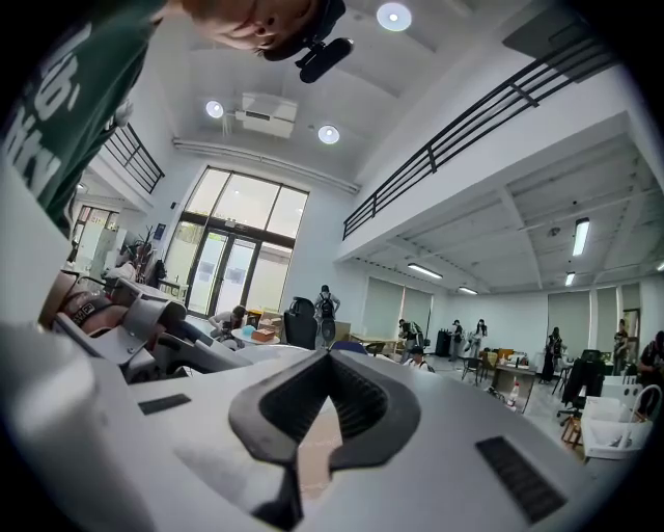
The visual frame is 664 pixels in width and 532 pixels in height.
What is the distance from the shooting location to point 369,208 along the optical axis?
3281mm

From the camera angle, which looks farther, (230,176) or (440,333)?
(440,333)

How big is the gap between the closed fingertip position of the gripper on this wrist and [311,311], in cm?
126.0

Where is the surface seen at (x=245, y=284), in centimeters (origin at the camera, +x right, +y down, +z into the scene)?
(-218.6, 31.6, 370.2)

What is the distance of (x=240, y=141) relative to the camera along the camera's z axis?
3434mm

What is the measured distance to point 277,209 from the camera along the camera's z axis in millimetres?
4170

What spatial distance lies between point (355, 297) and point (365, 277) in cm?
67.5

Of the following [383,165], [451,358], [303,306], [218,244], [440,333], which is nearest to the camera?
[303,306]

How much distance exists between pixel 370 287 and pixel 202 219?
16.960ft

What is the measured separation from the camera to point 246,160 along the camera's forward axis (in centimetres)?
369.6

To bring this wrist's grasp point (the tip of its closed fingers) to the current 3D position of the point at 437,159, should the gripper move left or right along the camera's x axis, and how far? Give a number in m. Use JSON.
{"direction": "right", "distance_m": 1.489}

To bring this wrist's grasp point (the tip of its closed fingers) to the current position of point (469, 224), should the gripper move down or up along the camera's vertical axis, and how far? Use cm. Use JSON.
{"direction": "up", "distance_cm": 74.2}

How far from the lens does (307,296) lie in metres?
3.95

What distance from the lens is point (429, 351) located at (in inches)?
192.33

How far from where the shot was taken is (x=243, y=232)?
377.9 cm

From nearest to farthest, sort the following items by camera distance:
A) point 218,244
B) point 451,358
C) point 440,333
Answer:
point 218,244, point 451,358, point 440,333

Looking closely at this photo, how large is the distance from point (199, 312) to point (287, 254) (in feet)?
9.20

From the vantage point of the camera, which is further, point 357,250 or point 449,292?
point 449,292

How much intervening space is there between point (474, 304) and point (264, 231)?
6.73m

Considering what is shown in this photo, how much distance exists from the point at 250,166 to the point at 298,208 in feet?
6.24

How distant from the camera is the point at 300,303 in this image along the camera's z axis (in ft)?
4.49

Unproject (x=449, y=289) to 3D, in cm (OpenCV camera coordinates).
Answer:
(440.3, 64.9, 496.1)

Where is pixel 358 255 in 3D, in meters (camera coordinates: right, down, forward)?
(0.744, -0.450, 4.158)

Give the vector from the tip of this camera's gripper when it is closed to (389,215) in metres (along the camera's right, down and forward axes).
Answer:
(0.900, -0.908, 2.113)

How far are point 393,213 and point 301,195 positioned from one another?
330.6 cm

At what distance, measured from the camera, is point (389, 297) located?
4.80 m
